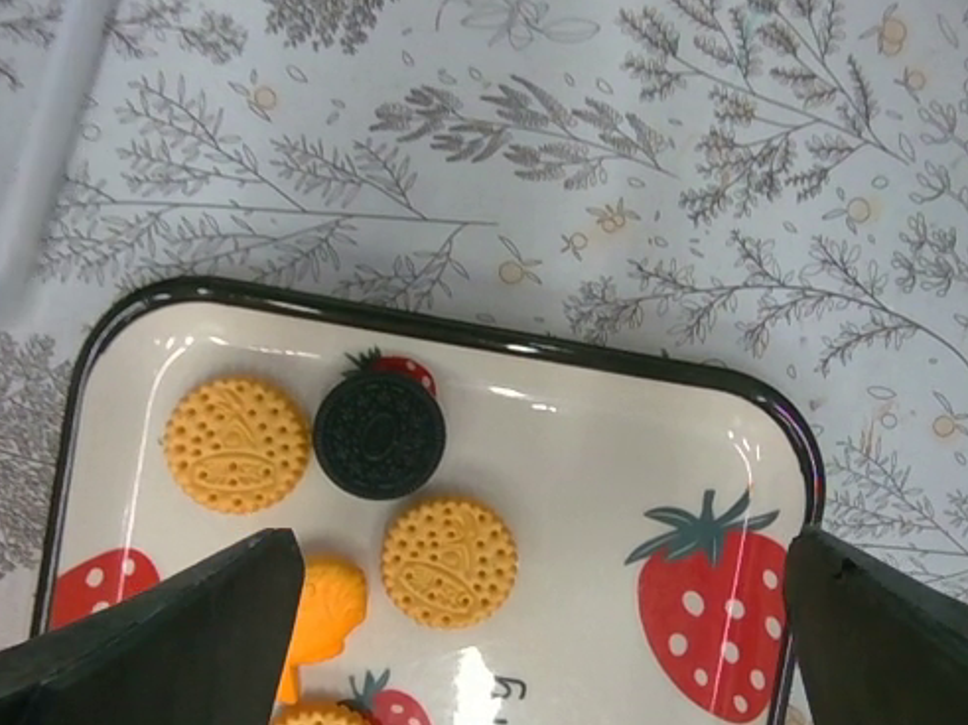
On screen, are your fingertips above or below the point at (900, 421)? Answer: In the photo, the fingertips are below the point at (900, 421).
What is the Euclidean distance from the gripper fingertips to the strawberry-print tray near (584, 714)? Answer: Distance is 19.0 cm.
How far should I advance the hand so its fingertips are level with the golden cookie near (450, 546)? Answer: I'd say 8.4 cm.
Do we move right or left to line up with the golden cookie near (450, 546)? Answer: The golden cookie near (450, 546)? left.
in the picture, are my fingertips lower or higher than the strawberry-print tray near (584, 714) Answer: The fingertips are higher in the picture.
